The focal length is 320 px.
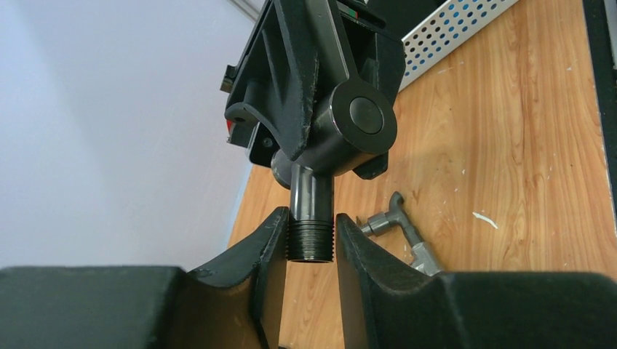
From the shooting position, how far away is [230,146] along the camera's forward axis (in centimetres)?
83.4

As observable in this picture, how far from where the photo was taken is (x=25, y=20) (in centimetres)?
58.5

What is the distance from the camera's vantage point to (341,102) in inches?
4.36

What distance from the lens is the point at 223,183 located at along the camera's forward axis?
0.806 m

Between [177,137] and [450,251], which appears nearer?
[450,251]

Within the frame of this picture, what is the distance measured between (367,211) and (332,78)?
0.393 metres

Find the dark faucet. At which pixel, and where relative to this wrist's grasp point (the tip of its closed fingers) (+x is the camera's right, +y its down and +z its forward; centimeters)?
(342, 134), offset (1.0, -3.3, -4.3)

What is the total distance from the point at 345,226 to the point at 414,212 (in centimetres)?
34.3

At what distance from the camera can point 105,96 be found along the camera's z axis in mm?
656

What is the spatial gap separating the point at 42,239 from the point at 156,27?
518 millimetres

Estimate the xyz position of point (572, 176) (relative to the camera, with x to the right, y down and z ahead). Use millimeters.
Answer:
(265, -1, 318)

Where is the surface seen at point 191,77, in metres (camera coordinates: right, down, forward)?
(-0.309, -0.253, 0.788)

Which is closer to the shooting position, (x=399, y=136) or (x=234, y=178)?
(x=399, y=136)

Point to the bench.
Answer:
(509, 145)

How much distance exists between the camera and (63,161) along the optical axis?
59.3 centimetres

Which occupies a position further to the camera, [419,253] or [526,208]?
[419,253]

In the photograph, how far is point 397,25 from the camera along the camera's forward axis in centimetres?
53.0

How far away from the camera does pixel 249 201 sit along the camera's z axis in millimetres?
788

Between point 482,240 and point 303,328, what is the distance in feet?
0.978
